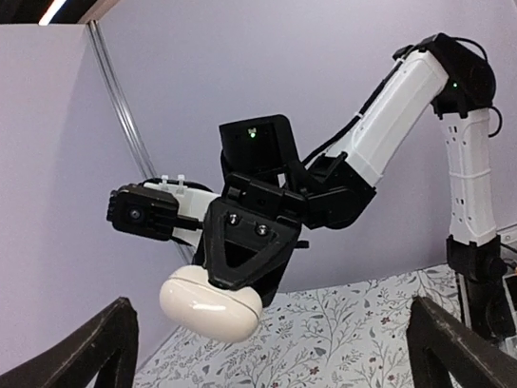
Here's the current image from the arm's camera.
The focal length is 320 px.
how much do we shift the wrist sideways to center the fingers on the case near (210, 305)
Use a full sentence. For the fingers to line up with the case near (210, 305), the hand should shift 1.2 in left.
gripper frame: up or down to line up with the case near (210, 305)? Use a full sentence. To aim directly at the case near (210, 305), the end effector must shift, in its own frame, down.
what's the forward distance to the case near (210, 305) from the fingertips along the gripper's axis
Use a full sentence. Ignoring sideways offset, the case near (210, 305) is ahead of the fingertips along the gripper's axis by 1.4 in.
